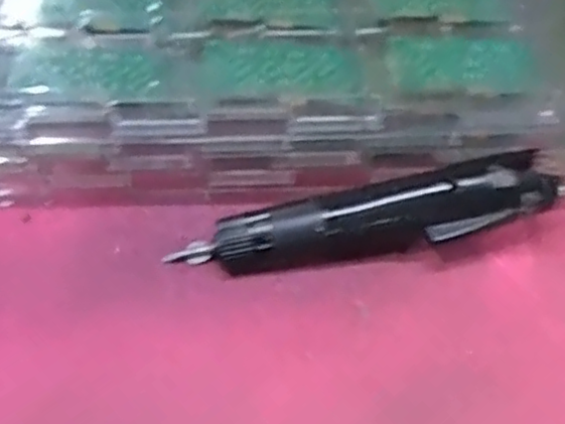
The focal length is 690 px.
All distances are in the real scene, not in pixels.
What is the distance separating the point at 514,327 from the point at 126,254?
0.755 feet

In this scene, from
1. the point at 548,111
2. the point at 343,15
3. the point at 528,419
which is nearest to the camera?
the point at 528,419

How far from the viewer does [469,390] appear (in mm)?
383

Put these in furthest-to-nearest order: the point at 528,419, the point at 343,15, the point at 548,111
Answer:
the point at 343,15
the point at 548,111
the point at 528,419

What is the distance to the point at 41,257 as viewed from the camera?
0.407 metres

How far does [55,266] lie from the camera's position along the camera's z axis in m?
0.404

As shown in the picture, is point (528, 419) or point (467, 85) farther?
point (467, 85)

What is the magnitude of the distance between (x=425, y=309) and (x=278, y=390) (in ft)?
0.325

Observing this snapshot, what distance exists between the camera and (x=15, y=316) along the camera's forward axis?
38.9cm

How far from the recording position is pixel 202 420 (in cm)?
36.7

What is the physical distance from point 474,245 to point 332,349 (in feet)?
0.369

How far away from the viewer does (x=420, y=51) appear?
451mm

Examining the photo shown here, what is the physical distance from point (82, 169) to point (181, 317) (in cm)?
11.0

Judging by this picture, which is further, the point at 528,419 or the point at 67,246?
the point at 67,246

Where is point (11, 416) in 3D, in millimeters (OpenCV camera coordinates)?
(-143, 108, 355)

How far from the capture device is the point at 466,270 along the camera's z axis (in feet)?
1.387

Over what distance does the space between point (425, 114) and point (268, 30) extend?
0.116 m

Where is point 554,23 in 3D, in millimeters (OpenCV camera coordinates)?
(175, -122, 461)

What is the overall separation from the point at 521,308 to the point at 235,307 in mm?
166

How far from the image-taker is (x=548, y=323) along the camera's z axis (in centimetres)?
40.5

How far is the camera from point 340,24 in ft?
1.485

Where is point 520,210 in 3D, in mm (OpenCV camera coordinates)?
(134, 0, 401)
